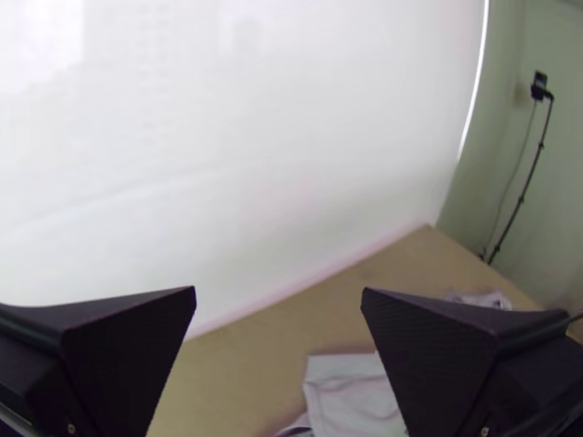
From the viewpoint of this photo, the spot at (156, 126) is 245 mm away.
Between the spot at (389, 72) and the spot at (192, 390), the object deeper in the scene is the spot at (389, 72).
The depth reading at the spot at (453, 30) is 479 mm.
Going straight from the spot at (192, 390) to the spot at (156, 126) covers 337 mm.
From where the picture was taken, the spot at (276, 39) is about 273 mm away.
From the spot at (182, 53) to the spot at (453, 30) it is 637 mm.
